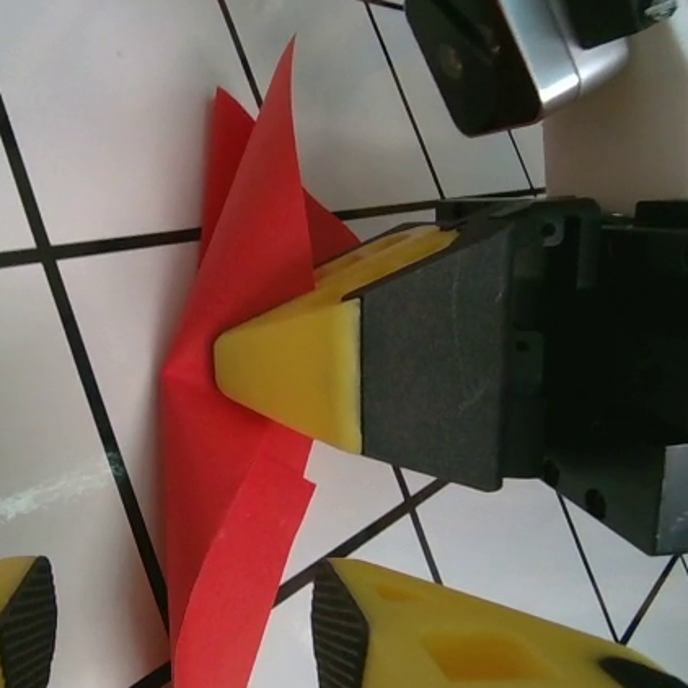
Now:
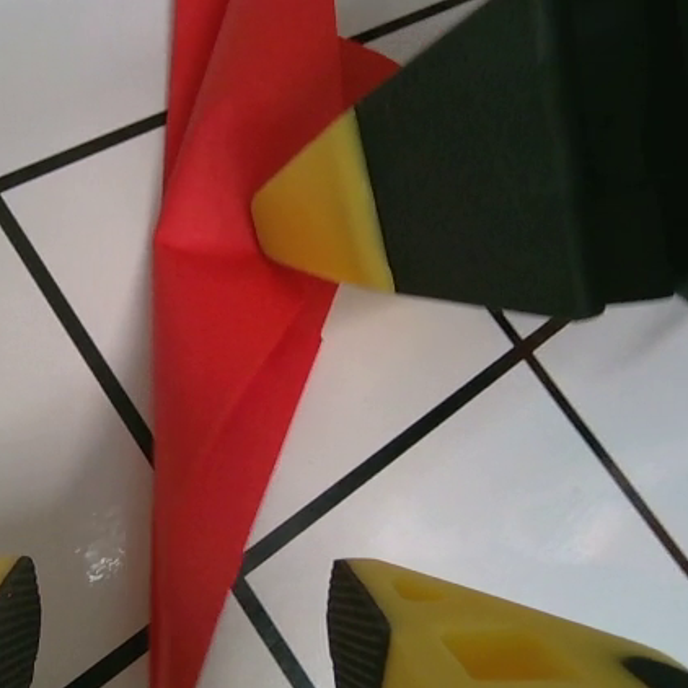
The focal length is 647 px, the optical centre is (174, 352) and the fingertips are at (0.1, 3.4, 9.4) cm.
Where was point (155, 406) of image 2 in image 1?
[156, 516]
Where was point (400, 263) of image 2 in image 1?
[370, 430]
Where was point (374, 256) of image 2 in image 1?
[350, 421]
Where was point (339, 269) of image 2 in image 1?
[314, 426]
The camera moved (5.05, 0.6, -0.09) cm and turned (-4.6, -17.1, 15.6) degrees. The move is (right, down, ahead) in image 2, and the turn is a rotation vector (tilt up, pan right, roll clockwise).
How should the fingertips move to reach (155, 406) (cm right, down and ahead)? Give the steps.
In image 1: (156, 516)
Lens distortion: small
Corrected for the turn = (156, 516) rotated by (4.6, 17.1, -15.6) degrees = (390, 440)
Parallax in x = 390 - 155 = 235 px
Pixels from centre = 390 - 174 = 216 px
Depth = (focal length * move right - pixels from centre * move ahead) / parallax = (647 * 5.05 - 216 * (-0.09)) / 235 = (3267.35 - (-19.44)) / 235 = 3286.79 / 235 = 14.0 cm
Right of the camera = (x - centre x) * depth / focal length = (155 - 174) * 14.0 / 647 = -0.4 cm
Down from the camera = (y - centre y) * depth / focal length = (406 - 352) * 14.0 / 647 = 1.2 cm
Offset = (right, down, depth) - fingertips = (-0.4, 1.2, 14.0) - (0.1, 3.4, 9.4) = (-0.5, -2.2, 4.6) cm
Would the fingertips close on that exact spot? no
